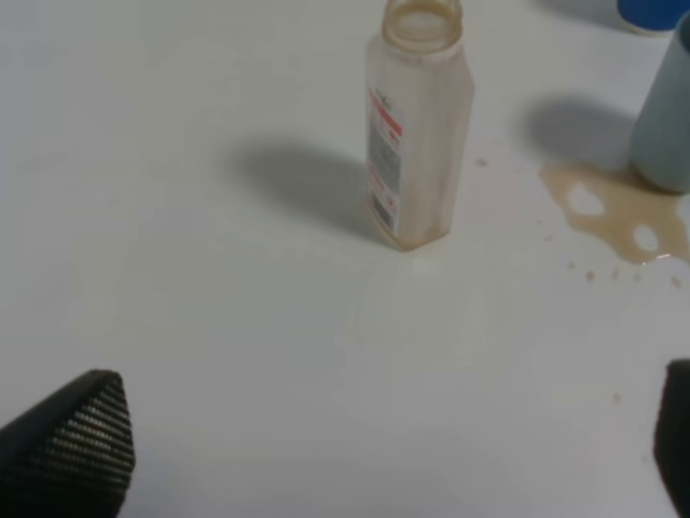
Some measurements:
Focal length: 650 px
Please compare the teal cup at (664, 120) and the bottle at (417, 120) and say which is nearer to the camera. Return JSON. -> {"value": "bottle"}
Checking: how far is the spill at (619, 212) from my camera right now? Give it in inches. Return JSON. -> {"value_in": 15.9}
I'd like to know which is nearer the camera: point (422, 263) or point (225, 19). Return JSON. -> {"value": "point (422, 263)"}
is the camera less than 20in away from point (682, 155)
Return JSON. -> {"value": true}
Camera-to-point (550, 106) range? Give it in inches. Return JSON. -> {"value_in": 18.4}
